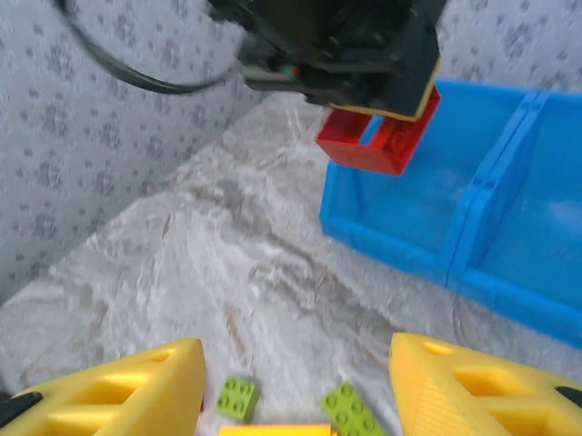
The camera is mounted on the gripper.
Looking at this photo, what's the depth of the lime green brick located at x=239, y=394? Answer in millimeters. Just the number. 332
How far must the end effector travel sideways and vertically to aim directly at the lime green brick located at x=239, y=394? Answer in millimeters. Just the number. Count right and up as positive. -50, -220
